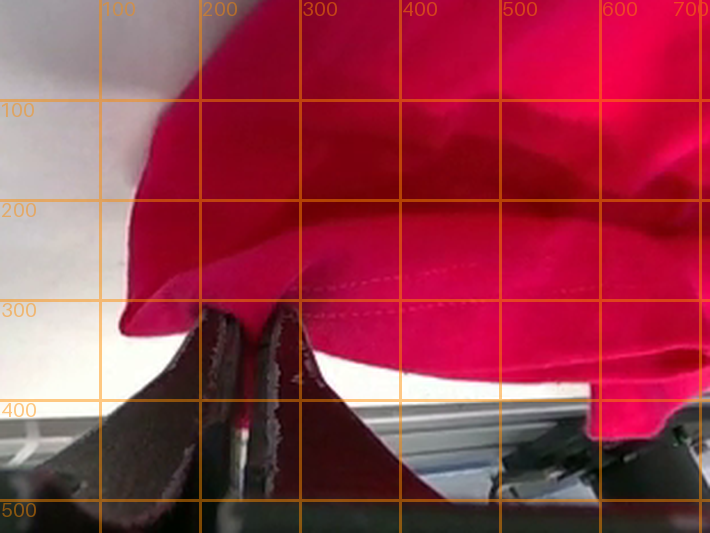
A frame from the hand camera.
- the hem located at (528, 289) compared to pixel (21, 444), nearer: the hem located at (528, 289)
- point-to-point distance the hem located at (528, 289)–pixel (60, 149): 3.9in
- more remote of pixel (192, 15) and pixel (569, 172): pixel (569, 172)
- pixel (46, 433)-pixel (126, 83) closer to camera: pixel (126, 83)
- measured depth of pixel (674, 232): 9.9in
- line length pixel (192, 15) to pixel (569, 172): 4.1in
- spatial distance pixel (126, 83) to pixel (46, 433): 6.1in
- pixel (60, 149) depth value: 6.3in
